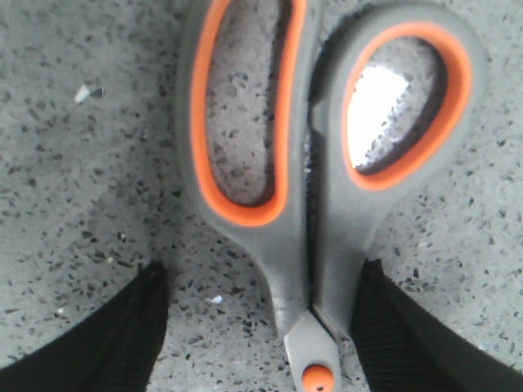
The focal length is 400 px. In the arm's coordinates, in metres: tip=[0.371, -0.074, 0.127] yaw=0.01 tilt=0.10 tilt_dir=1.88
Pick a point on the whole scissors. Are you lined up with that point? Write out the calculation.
Whole scissors: at (355, 200)
Spot straight below the gripper: (260, 292)
Offset right in the image ≈ 0.024 m
Offset up in the image ≈ 0.030 m
Image right, in the arm's axes = (cos(yaw), sin(yaw)) = (cos(0.01), sin(0.01)) = (1.000, 0.010)
Image up, in the arm's axes = (-sin(yaw), cos(yaw)) = (-0.010, 1.000)
Move = offset right * image right + offset up * image up = 0.024 * (1.000, 0.010) + 0.030 * (-0.010, 1.000) = (0.024, 0.030) m
Target = tip + move = (0.371, -0.074) + (0.024, 0.030) = (0.395, -0.044) m
Length of the move = sqrt(0.024^2 + 0.030^2) = 0.038 m
Lined up (within 0.02 m)? 0.038 >= 0.02, so no
